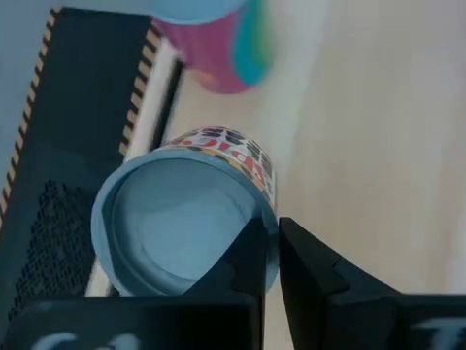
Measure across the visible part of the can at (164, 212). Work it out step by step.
Real size ≈ 6.0 cm
Endpoints: (93, 215), (275, 208)
Size in pixels = √((275 − 93)² + (215 − 208)²) = 182 px
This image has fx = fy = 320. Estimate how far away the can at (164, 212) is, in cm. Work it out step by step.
Distance from the camera = focal length × real size ÷ size in pixels = 320 × 6.0 ÷ 182 = 10.5 cm
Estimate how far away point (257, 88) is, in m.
0.164
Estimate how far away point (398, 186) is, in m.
0.154
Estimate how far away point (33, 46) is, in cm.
89.7
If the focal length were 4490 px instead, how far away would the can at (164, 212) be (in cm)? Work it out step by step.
Distance from the camera = focal length × real size ÷ size in pixels = 4490 × 6.0 ÷ 182 = 148.0 cm
